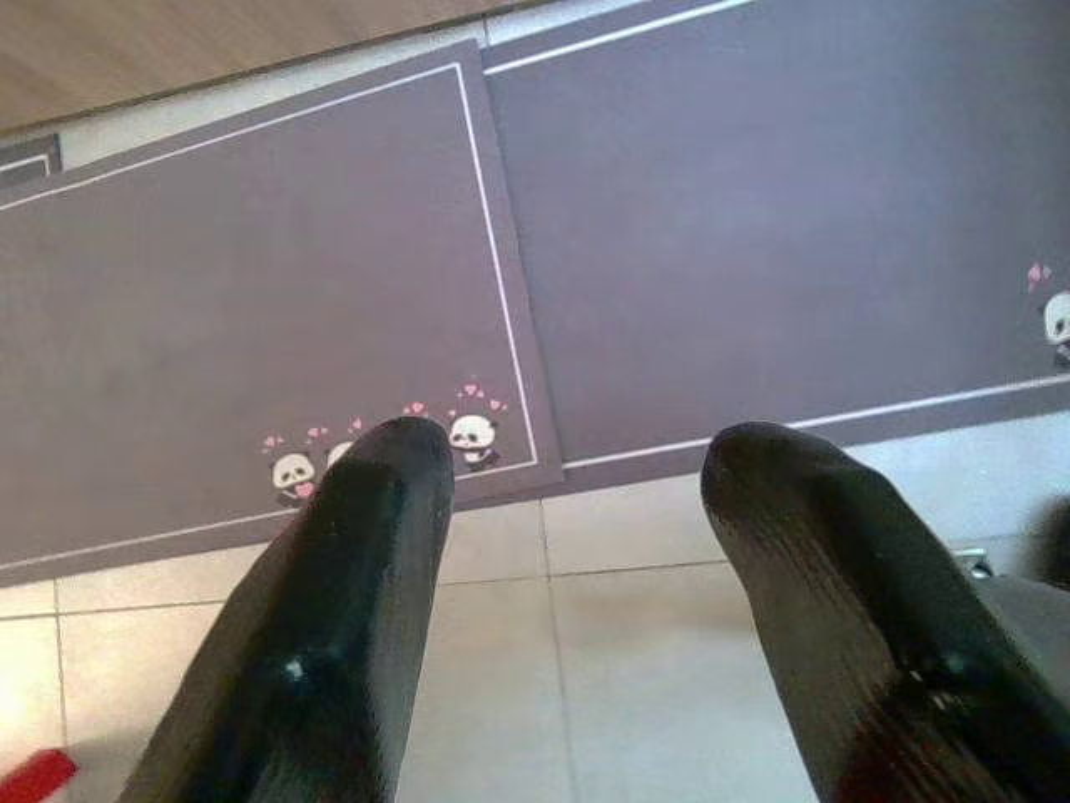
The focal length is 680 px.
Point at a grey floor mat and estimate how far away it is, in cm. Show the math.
Pixel: (251, 317)
Opposite edges: (213, 124), (280, 519)
Size in pixels = √((280 - 213)² + (519 - 124)²) = 401 px
Actual size ≈ 41.9 cm
Depth = focal length × actual size / size in pixels = 680 × 41.9 / 401 = 71.1 cm
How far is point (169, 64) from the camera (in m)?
0.672
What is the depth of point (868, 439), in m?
0.603
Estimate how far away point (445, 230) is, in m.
0.670
